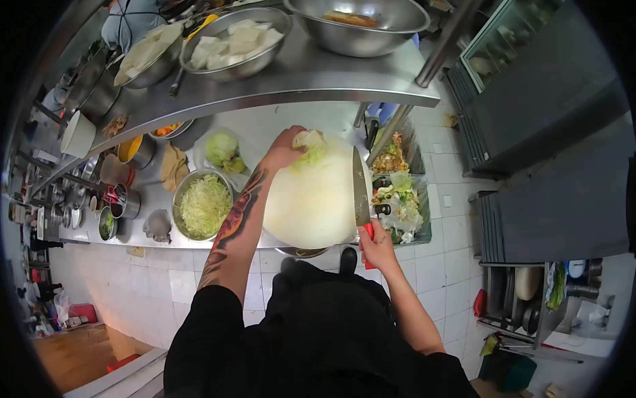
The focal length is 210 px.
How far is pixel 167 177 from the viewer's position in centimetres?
69.7

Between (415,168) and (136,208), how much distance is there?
1.38 meters

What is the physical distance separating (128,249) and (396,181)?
2.02 m

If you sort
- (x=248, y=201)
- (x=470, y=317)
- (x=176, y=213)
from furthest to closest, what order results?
(x=470, y=317) → (x=176, y=213) → (x=248, y=201)

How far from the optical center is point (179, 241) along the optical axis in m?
0.66

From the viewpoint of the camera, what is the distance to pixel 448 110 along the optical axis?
1650mm

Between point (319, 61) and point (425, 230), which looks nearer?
point (319, 61)

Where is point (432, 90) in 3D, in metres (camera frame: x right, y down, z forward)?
(0.193, -0.187, 0.285)

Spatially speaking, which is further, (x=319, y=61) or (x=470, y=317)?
(x=470, y=317)

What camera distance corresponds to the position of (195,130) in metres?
0.78

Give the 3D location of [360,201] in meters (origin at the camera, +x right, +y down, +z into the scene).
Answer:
(0.113, 0.006, 0.561)

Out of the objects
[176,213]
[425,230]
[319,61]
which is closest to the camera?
[319,61]

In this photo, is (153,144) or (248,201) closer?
(248,201)

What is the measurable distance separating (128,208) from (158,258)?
2.704 feet

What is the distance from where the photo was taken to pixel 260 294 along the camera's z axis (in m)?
1.36

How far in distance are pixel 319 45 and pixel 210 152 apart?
0.53m

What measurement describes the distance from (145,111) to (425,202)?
3.778 feet

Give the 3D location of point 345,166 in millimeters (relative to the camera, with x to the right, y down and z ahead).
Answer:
(84, -99, 633)

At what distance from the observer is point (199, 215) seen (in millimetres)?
616

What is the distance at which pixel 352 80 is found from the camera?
0.36m

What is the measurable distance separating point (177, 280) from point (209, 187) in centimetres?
121.4

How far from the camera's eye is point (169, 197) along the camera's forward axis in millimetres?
710

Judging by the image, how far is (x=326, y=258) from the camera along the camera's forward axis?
1.45 m
